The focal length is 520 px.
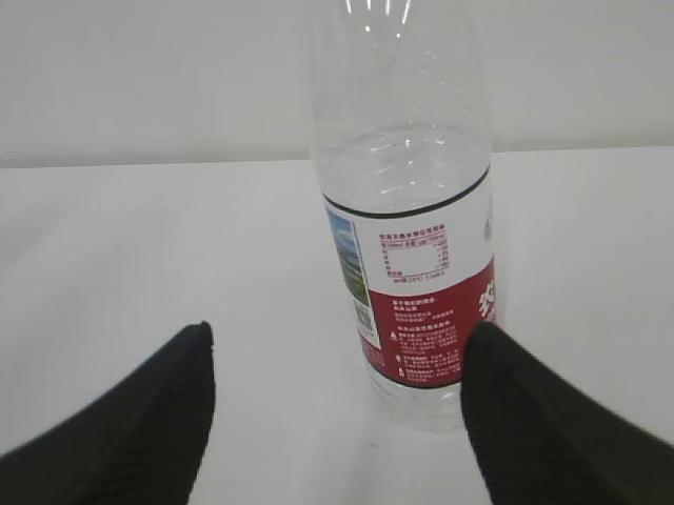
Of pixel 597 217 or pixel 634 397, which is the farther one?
pixel 597 217

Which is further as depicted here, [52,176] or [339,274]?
[52,176]

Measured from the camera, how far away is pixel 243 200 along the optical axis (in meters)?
0.45

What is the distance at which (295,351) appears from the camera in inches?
11.66

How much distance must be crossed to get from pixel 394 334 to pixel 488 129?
275mm

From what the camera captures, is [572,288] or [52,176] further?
[52,176]

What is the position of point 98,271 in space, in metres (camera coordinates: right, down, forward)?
(-0.187, 0.030, 0.403)

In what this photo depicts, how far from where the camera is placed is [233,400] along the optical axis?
278 millimetres

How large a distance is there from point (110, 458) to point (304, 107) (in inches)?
16.58

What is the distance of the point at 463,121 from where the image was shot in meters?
0.43

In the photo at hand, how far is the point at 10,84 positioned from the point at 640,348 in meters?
0.61

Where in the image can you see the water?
[405,174]

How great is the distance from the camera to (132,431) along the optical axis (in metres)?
0.07

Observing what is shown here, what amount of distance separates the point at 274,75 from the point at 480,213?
32.0 centimetres

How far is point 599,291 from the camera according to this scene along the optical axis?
0.28 m

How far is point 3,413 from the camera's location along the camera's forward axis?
0.30 meters

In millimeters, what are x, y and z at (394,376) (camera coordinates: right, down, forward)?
(23, 61, 221)

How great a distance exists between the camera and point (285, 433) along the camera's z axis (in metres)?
0.26
